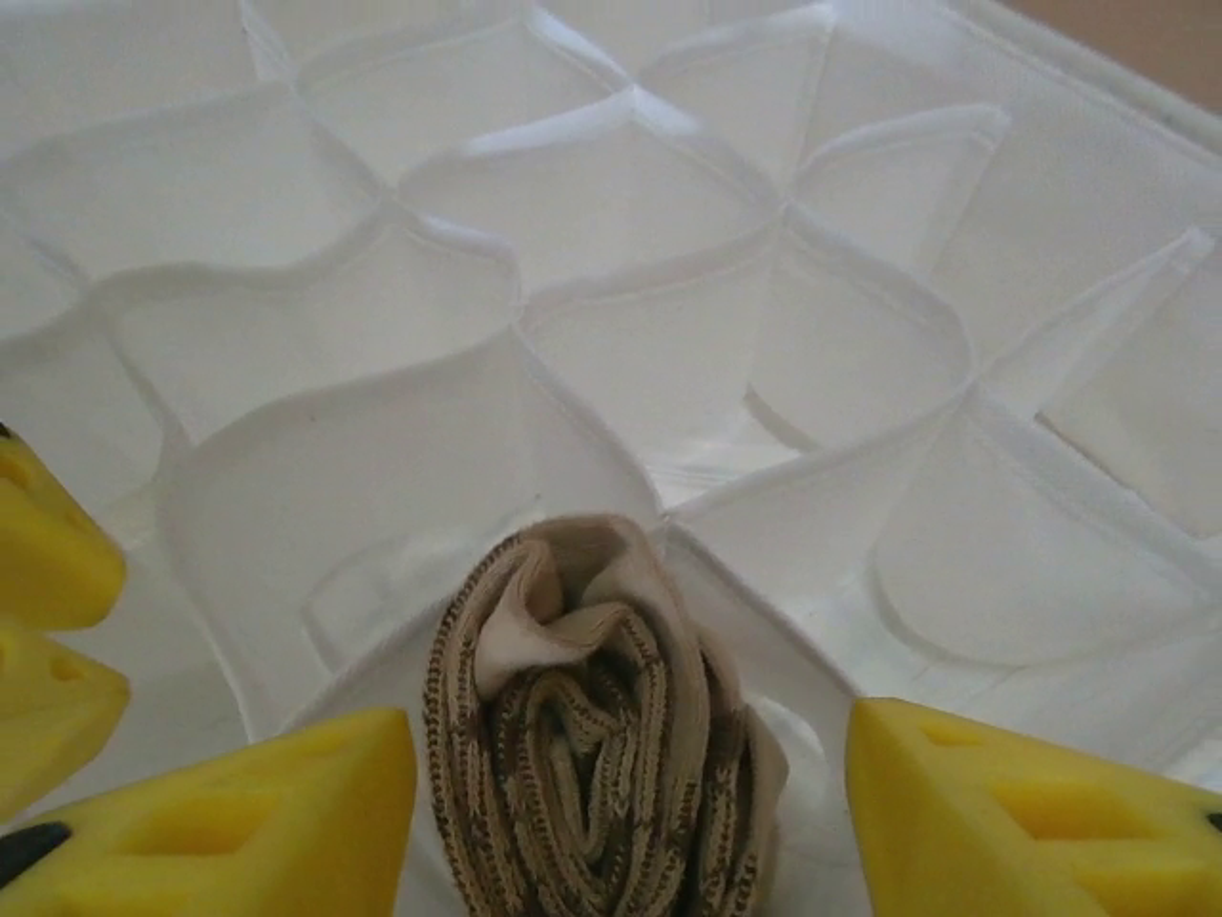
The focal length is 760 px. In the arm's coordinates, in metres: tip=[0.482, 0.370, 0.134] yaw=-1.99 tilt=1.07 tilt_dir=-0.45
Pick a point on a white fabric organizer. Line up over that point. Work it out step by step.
White fabric organizer: at (948, 467)
Where the gripper would land: (607, 870)
Offset right in the picture ≈ 0.114 m
Offset up in the picture ≈ 0.115 m
Picture right, in the arm's axes = (cos(yaw), sin(yaw)) = (cos(-1.99), sin(-1.99)) = (-0.407, -0.913)
Picture up, in the arm's axes = (-sin(yaw), cos(yaw)) = (0.913, -0.407)
Move = offset right × picture right + offset up × picture up = 0.114 × (-0.407, -0.913) + 0.115 × (0.913, -0.407) = (0.059, -0.151) m
Target = tip + move = (0.482, 0.370) + (0.059, -0.151) = (0.541, 0.219) m
Length of the move = √(0.059² + (-0.151)²) = 0.162 m
Already lined up (within 0.02 m)? 0.162 ≥ 0.02, so no
